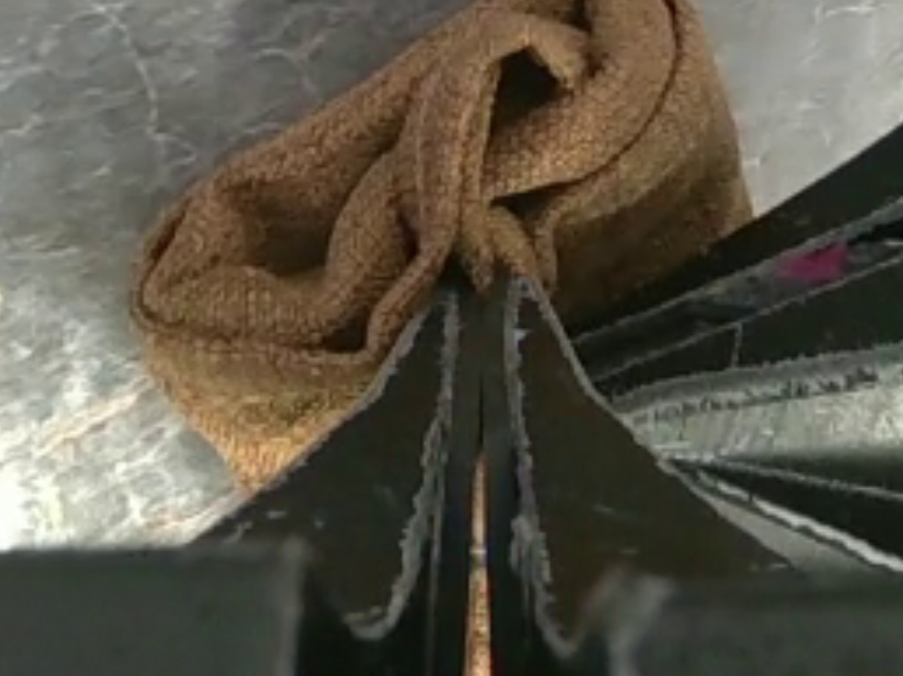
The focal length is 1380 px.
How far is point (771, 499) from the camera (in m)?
0.143
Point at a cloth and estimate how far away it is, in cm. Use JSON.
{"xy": [544, 138], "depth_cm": 14.0}
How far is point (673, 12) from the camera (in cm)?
15.2
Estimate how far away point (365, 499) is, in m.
0.088
